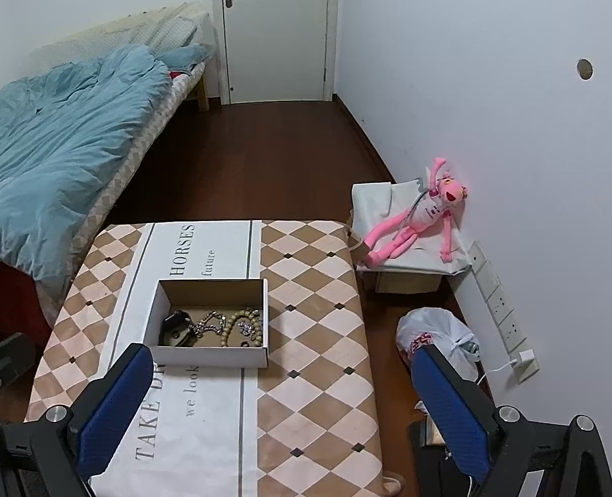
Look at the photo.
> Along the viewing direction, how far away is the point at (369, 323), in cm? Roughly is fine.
around 102 cm
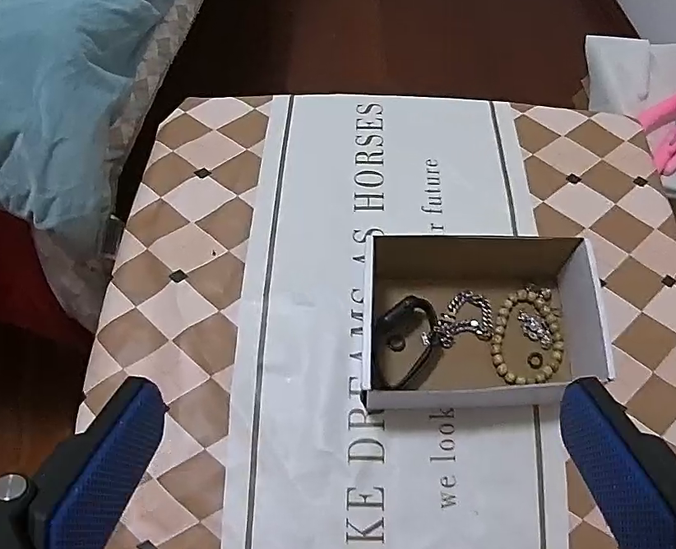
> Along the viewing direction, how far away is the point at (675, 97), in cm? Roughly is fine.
around 81 cm
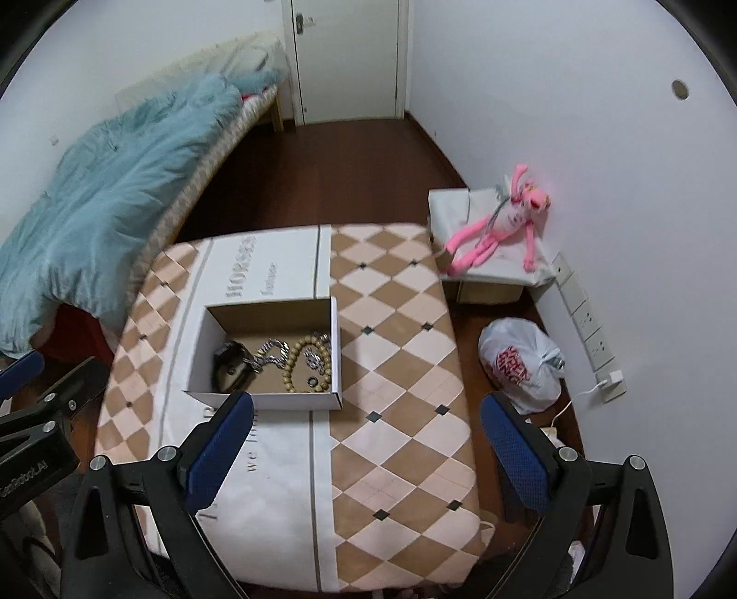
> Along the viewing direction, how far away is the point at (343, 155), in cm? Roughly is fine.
around 161 cm
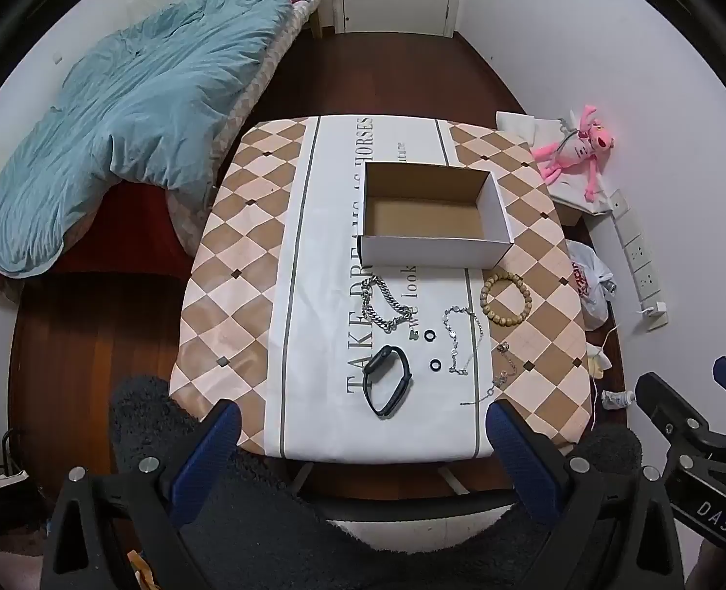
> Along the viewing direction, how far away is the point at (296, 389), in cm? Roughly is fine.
around 32 cm
